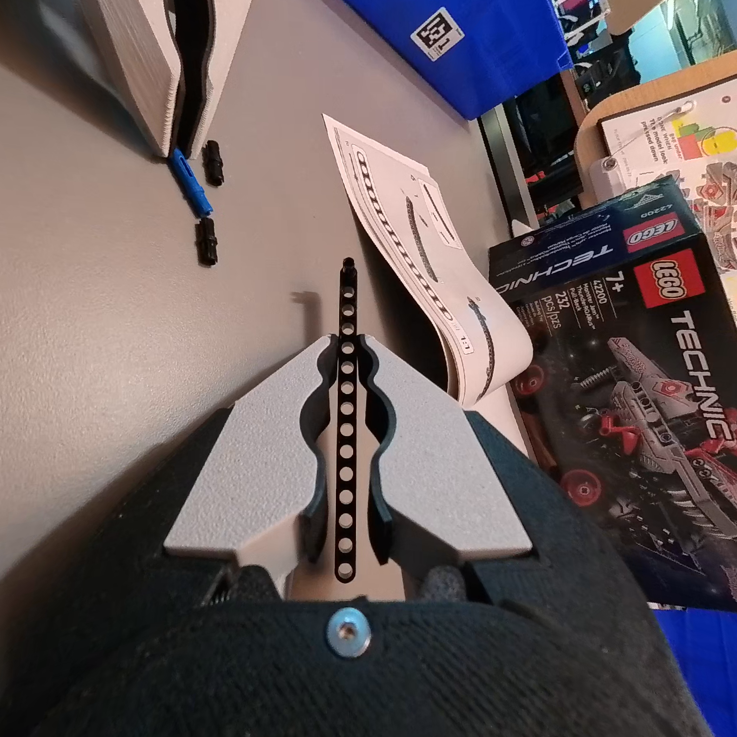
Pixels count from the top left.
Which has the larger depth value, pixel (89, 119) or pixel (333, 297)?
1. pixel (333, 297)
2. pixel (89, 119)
1.
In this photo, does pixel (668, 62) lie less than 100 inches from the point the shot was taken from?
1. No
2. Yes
1.
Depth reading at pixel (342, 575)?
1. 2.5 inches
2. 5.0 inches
2.
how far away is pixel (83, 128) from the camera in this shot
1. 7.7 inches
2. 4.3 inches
2.
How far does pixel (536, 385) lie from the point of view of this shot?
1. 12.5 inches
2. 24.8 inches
1.
